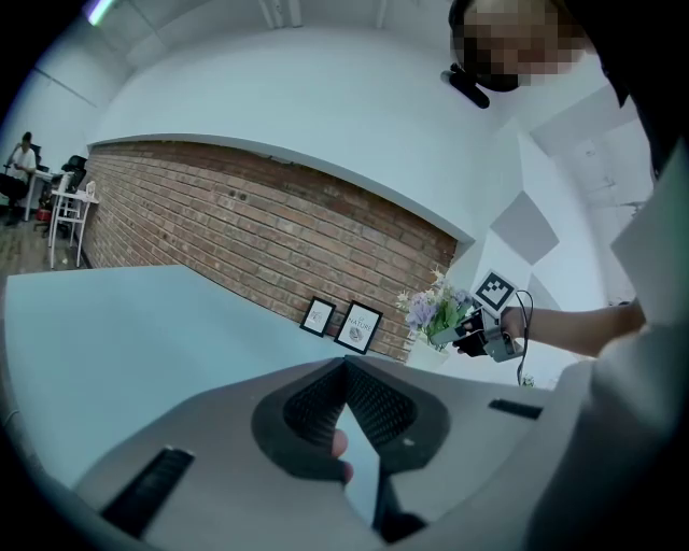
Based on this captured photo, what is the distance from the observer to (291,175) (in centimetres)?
67.8

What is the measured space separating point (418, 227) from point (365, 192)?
0.304 m

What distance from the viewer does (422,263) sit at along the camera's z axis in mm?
743

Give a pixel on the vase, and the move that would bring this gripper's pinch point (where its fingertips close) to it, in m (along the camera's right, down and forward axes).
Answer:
(430, 358), offset (0.173, 0.121, 0.189)

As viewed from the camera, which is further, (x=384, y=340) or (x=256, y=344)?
(x=384, y=340)

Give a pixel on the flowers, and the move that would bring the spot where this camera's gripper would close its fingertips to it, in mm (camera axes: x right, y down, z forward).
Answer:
(427, 311), offset (163, 18, 198)

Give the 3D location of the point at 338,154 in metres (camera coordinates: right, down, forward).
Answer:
(-0.023, -0.484, 0.552)

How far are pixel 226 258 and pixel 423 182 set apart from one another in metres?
0.954

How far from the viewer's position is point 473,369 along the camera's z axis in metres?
0.576

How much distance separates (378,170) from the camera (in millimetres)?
566

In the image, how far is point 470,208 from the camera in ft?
1.963

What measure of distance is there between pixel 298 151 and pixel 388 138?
379 mm

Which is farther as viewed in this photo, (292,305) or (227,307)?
(292,305)

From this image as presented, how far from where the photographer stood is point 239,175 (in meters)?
0.660

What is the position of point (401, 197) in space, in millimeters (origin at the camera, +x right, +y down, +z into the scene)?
(229, -321, 600)

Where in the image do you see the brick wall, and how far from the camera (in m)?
(215, 215), 0.667 m

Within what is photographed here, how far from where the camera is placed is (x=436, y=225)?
0.673 metres

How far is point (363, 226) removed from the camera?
0.715 meters

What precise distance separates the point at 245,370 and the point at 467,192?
1.051m

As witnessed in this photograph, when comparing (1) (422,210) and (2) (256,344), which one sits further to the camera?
(1) (422,210)
